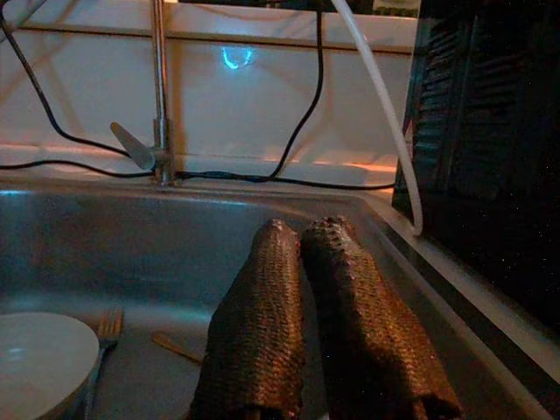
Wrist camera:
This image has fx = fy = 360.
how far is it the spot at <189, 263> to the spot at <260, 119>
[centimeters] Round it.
23 cm
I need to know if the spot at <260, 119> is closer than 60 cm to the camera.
Yes
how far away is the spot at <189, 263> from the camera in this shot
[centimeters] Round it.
45 cm
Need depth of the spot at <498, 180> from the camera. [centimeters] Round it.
22 cm
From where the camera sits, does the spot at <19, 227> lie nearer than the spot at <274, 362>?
No
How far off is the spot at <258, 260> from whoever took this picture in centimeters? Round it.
7 cm
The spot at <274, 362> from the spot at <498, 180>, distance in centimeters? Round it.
22 cm
